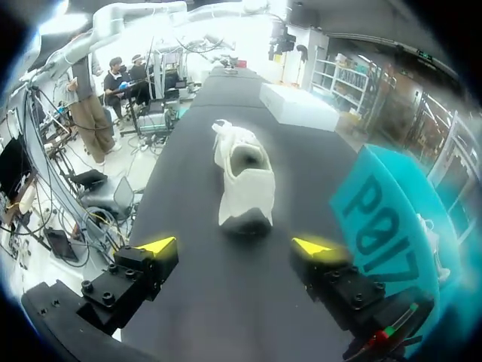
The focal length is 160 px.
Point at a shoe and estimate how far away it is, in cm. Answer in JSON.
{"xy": [248, 177], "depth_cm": 18.9}
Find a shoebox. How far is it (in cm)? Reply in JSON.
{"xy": [294, 105], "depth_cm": 53.1}
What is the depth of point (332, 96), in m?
2.871
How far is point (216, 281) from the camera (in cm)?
19.5
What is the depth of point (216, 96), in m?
0.815
